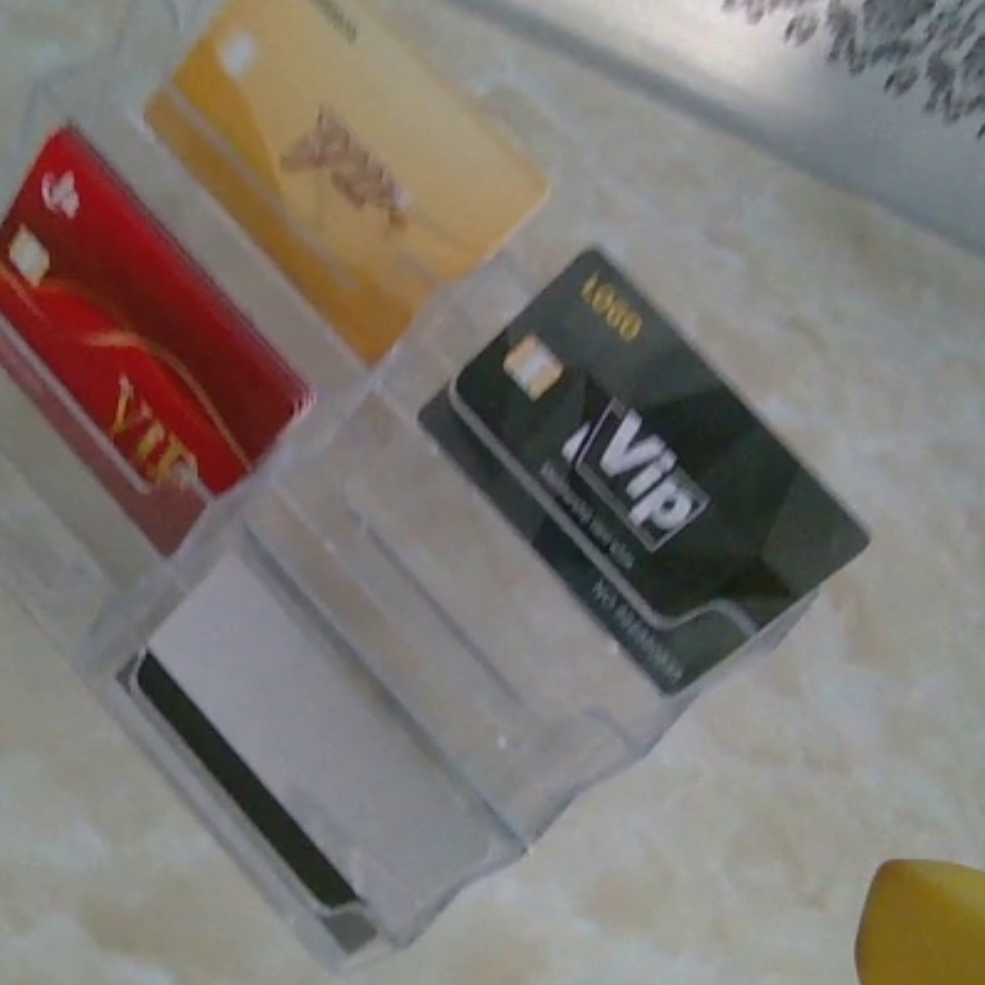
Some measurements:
Suppose the red card at (127, 334) and the black card at (657, 482) swapped spots. In the image, which side of the red card at (127, 334) would the black card at (657, 482) then be on: right or left?
=> left
If a tool sits on the right side of the black card at (657, 482) in the camera's view and pushes it sideways, will the black card at (657, 482) move away from the gripper?
=> no
Would swinging the camera right bring the red card at (127, 334) closer to the middle of the image?
=> no
With y growing downward, would a filter keeping objects whose y is smaller than the y of the tan card at (349, 186) keep the black card at (657, 482)?
=> no
